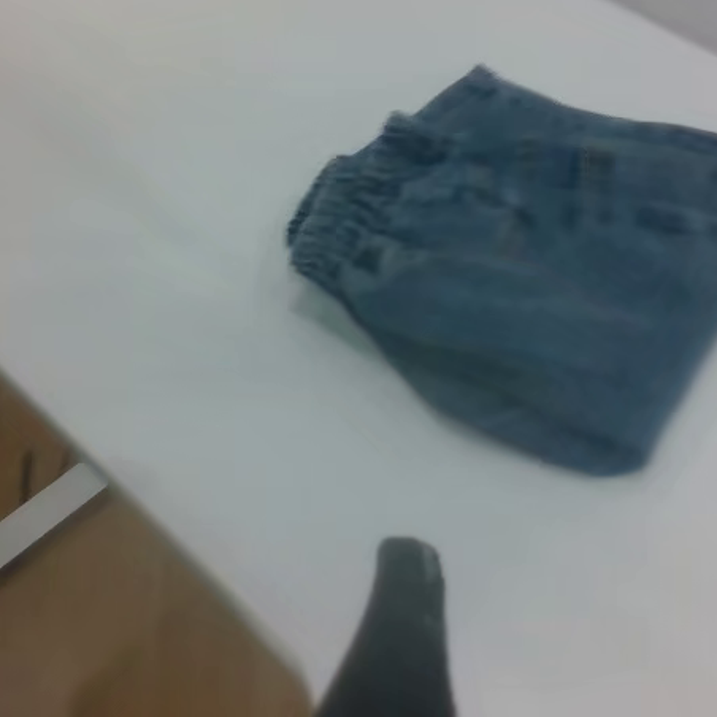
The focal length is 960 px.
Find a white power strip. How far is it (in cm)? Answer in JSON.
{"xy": [27, 527], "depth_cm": 52.6}
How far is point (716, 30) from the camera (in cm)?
82.0
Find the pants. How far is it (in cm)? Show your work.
Position in the image: (543, 289)
Opposite edges: (362, 148), (709, 346)
Span in pixels = √((709 - 362)² + (346 - 148)²) = 400 px
Real span ≈ 25.4 cm
Depth = focal length × real span / span in pixels = 960 × 25.4 / 400 = 61.0 cm
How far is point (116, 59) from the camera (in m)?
0.77
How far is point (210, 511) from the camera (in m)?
0.53
